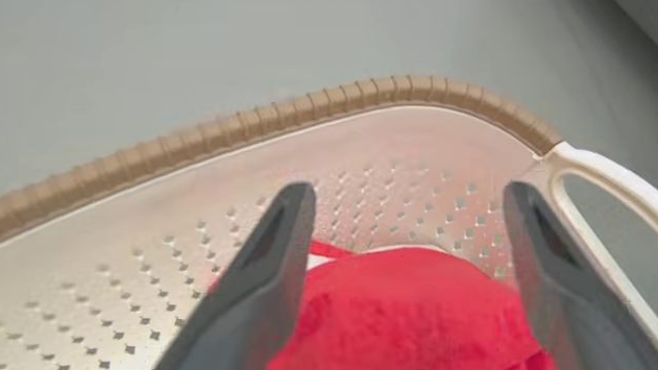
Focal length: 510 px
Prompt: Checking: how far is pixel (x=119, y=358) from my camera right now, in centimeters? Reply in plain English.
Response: From the viewpoint of this photo, pixel (x=119, y=358) is 26.6 centimeters away.

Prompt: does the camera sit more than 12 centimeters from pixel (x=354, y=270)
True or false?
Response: true

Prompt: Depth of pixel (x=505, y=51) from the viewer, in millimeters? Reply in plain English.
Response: Looking through the camera, pixel (x=505, y=51) is about 423 millimeters away.

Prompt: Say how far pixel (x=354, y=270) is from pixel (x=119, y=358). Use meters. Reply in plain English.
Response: The real-world distance between pixel (x=354, y=270) and pixel (x=119, y=358) is approximately 0.127 meters.

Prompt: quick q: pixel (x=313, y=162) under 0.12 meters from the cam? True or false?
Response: false

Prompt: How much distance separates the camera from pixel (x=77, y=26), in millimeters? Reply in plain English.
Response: Pixel (x=77, y=26) is at a depth of 397 millimeters.

